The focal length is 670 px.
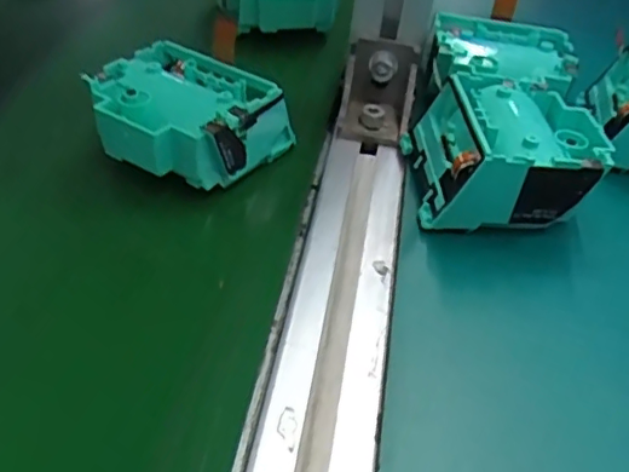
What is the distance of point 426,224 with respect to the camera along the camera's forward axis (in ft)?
0.958

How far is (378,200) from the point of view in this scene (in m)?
0.313

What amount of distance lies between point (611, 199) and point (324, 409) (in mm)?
193

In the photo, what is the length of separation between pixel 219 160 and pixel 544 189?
139 millimetres

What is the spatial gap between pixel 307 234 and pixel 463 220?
0.223 ft

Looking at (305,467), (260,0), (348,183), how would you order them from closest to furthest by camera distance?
(305,467)
(348,183)
(260,0)

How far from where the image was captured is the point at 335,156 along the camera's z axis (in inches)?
13.42

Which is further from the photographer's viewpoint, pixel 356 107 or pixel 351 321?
pixel 356 107

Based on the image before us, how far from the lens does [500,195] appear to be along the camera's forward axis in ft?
0.929

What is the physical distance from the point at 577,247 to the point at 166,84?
0.201m

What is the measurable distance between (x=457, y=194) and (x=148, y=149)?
5.23 inches

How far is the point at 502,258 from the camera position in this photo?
292 millimetres

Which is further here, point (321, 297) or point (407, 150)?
point (407, 150)

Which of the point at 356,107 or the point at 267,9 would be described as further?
the point at 267,9

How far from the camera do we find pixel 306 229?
0.298 meters

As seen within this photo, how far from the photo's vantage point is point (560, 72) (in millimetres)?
344

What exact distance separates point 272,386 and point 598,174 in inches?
6.30

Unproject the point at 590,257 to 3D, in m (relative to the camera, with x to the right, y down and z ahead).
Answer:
(0.122, 0.009, 0.298)

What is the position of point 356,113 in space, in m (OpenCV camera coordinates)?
(0.023, -0.066, 0.363)

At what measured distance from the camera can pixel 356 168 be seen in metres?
0.332

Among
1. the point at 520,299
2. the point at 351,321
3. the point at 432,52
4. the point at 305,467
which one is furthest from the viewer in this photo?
the point at 432,52

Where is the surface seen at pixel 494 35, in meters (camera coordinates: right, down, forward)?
(0.101, -0.112, 0.377)

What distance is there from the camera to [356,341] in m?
0.243
